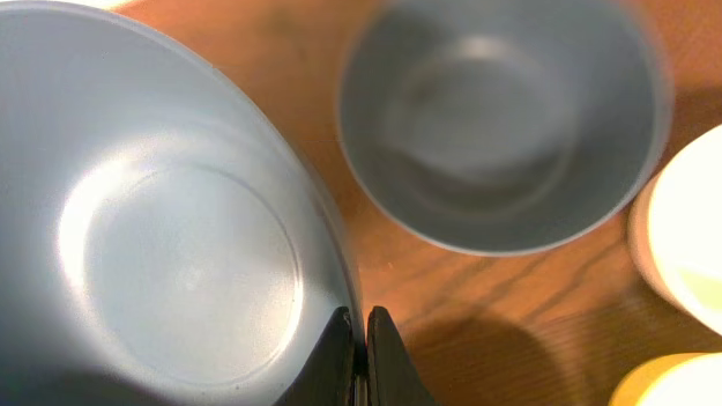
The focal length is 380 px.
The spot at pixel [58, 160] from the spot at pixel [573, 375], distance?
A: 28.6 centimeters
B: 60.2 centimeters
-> A
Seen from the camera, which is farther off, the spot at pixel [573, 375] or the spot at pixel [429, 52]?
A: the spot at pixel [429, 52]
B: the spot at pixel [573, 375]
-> A
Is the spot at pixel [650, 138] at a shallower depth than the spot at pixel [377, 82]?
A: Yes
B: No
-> A
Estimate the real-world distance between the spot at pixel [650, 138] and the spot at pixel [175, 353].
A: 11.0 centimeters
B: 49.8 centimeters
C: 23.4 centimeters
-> C
